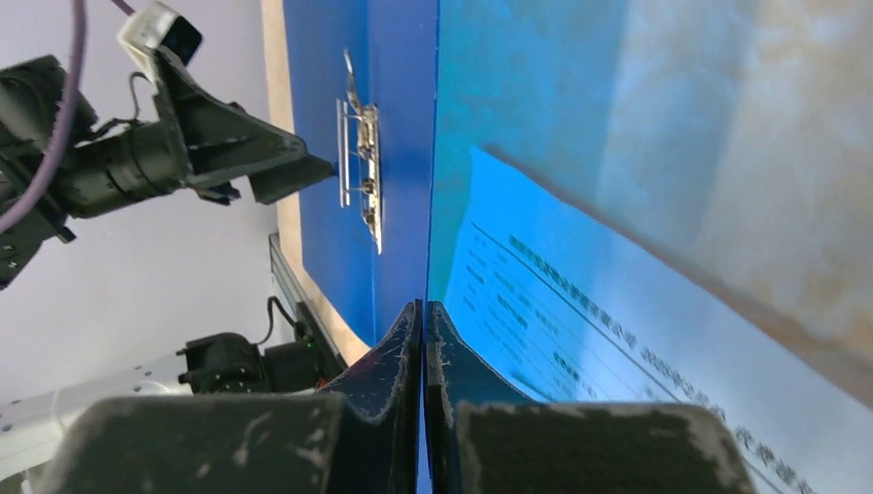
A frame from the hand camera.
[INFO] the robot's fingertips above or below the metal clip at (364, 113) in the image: below
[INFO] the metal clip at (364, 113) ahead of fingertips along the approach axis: 7.8 in
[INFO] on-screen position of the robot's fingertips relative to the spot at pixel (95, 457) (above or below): above
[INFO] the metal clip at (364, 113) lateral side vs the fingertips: left
